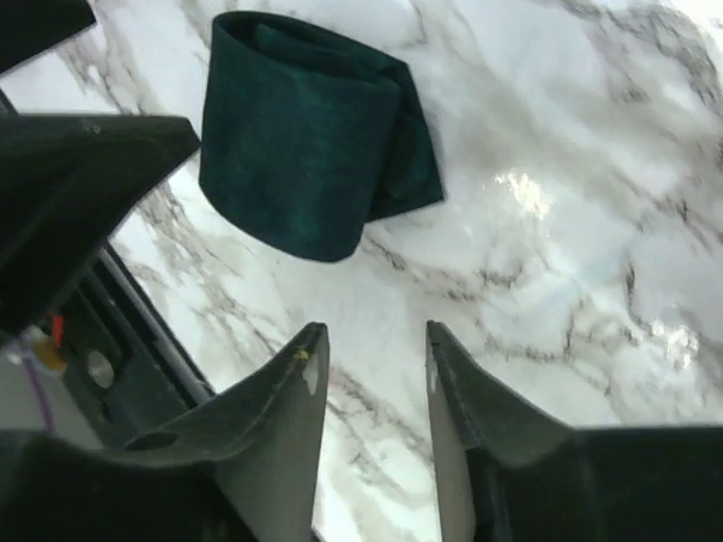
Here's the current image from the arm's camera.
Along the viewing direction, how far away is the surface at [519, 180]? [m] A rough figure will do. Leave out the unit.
0.21
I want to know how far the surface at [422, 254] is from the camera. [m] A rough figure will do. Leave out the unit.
0.24
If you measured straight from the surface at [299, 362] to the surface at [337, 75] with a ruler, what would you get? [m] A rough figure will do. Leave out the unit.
0.13
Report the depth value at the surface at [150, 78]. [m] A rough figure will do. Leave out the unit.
0.32
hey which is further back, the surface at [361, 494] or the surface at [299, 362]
surface at [361, 494]
